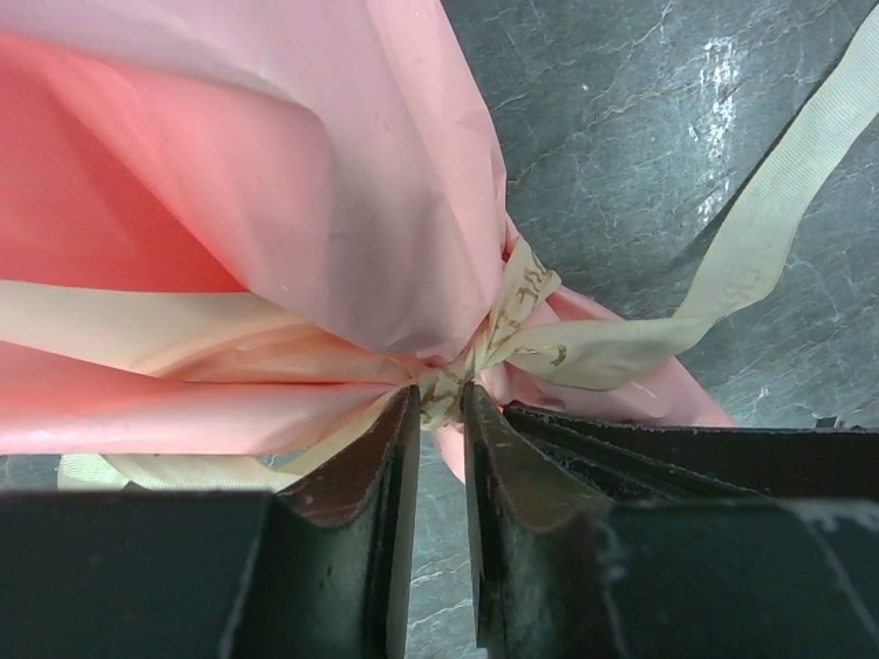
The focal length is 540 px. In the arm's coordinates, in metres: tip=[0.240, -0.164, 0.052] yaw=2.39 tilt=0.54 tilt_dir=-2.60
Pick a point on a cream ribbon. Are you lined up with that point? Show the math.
Cream ribbon: pixel (599, 356)
Spot straight below the gripper: (440, 399)
Gap right in the picture ≈ 0.044 m
Gap up in the picture ≈ 0.011 m
Picture right, in the arm's axes = (cos(yaw), sin(yaw)) = (cos(2.39), sin(2.39)) = (-0.731, 0.683)
Picture up, in the arm's axes = (-sin(yaw), cos(yaw)) = (-0.683, -0.731)
Move = gap right × picture right + gap up × picture up = 0.044 × (-0.731, 0.683) + 0.011 × (-0.683, -0.731) = (-0.040, 0.022) m
Goal = tip + move = (0.240, -0.164) + (-0.040, 0.022) = (0.200, -0.142) m
Length of the move = √((-0.040)² + 0.022²) = 0.046 m
Lined up (within 0.02 m)? 0.046 ≥ 0.02, so no
